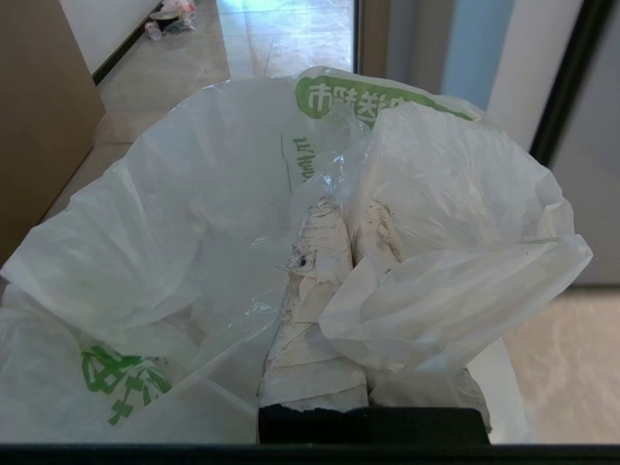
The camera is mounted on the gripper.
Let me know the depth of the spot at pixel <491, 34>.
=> I'd say 662 millimeters.
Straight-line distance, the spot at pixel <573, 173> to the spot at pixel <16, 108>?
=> Looks like 1346 millimeters.
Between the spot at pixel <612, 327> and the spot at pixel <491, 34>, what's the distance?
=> About 650 millimeters apart.
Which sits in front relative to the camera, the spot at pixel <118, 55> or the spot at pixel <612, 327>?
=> The spot at pixel <612, 327> is closer to the camera.
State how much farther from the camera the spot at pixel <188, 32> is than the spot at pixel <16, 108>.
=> The spot at pixel <188, 32> is 1229 millimeters farther back.
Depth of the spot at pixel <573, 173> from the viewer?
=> Estimated at 722 millimeters.
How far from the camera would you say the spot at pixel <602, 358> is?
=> It's 817 millimeters away.
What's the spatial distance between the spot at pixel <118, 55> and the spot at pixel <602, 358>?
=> I get 2319 millimeters.
